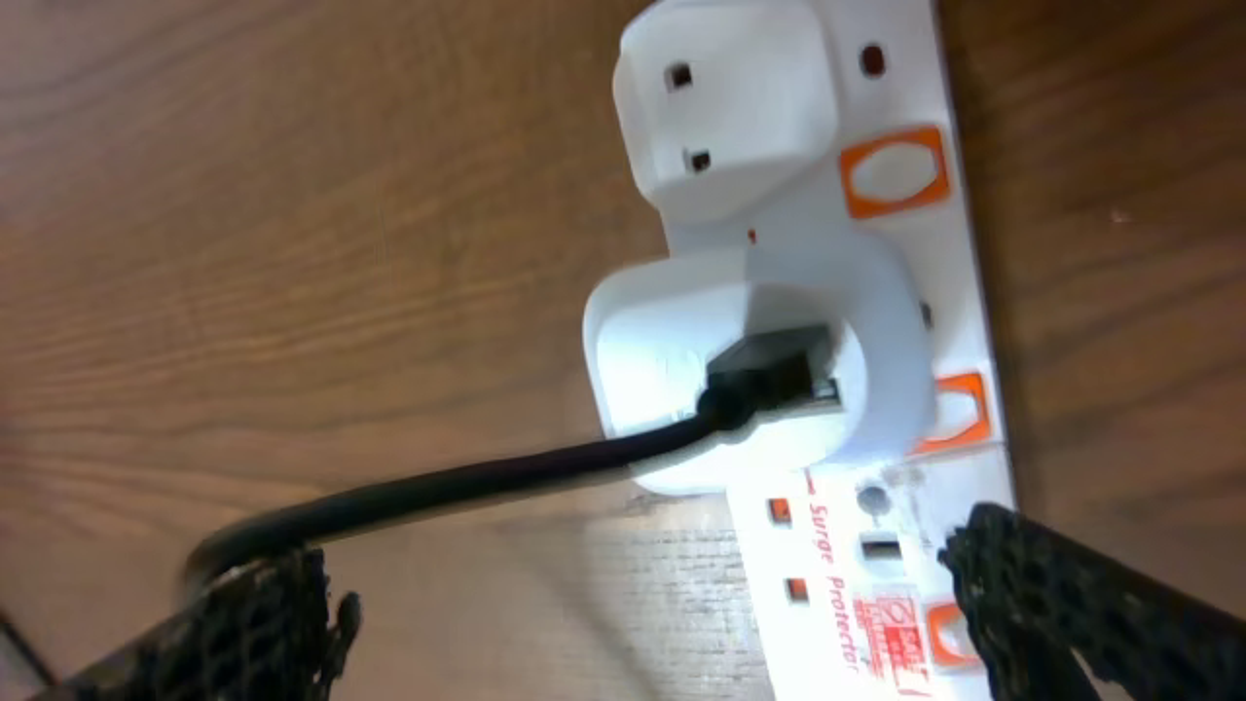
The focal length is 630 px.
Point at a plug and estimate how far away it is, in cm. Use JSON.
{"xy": [725, 88], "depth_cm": 13.6}
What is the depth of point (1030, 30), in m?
0.138
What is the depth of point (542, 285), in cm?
20.1
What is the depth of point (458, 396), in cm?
22.5
